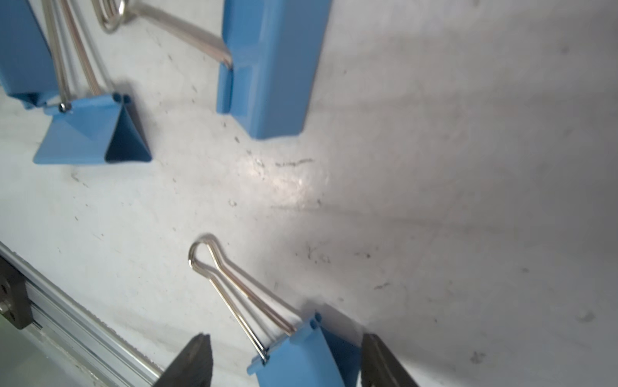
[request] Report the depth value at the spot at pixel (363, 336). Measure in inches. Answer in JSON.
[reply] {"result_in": 3.8}
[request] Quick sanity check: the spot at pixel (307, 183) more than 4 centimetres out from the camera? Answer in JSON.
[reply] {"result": true}
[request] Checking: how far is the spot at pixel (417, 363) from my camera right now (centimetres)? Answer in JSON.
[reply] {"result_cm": 9.3}
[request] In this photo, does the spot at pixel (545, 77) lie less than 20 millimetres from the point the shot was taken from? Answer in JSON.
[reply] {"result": false}
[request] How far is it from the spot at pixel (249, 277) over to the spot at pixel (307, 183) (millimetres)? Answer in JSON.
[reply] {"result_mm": 49}
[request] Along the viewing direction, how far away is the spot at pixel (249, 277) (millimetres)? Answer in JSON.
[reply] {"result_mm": 107}
